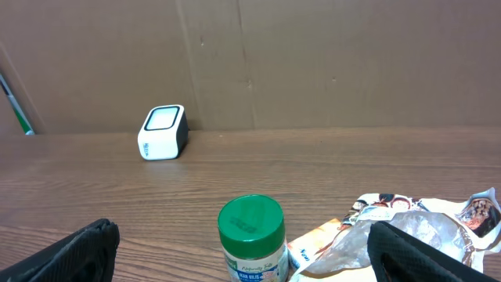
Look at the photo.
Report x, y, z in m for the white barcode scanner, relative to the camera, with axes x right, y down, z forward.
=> (-0.186, -0.007, 0.549)
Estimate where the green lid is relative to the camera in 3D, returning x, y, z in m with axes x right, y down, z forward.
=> (0.003, 0.082, 0.241)
